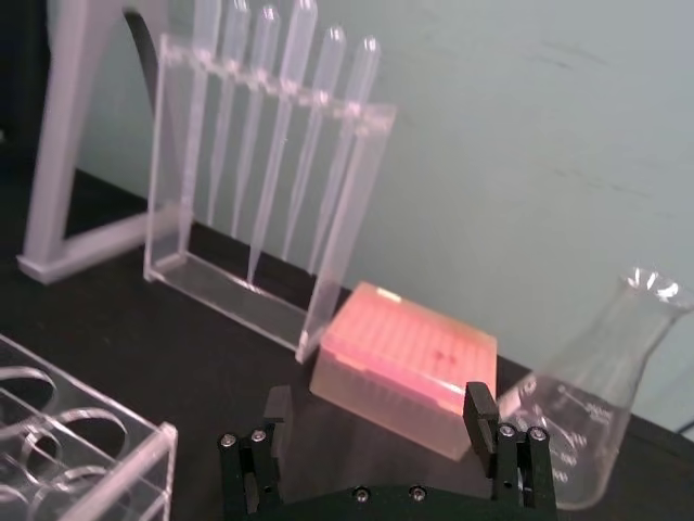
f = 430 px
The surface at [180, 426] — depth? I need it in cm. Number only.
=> 25.4
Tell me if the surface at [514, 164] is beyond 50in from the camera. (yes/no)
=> No
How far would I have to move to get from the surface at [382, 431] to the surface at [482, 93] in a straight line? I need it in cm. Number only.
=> 48.5
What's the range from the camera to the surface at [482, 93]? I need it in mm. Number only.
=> 587
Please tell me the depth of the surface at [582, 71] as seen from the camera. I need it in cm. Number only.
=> 53.8
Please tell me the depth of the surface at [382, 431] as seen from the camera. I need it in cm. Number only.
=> 29.0
